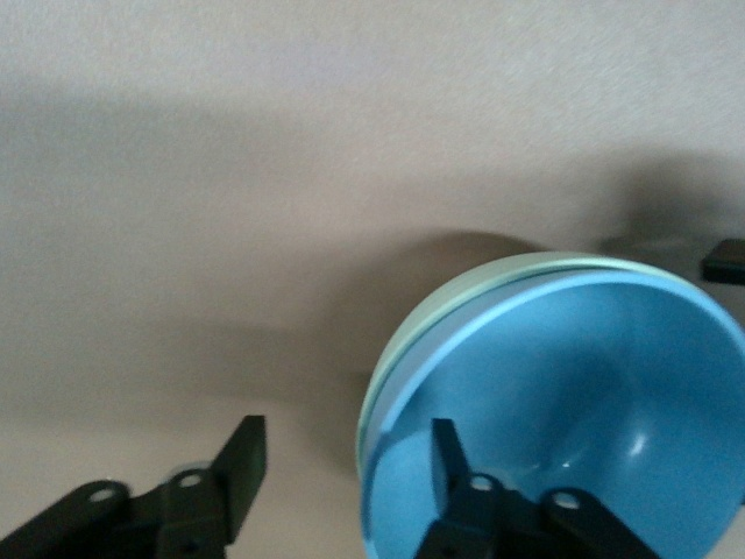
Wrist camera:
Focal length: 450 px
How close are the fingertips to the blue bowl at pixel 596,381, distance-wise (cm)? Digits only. 11.0
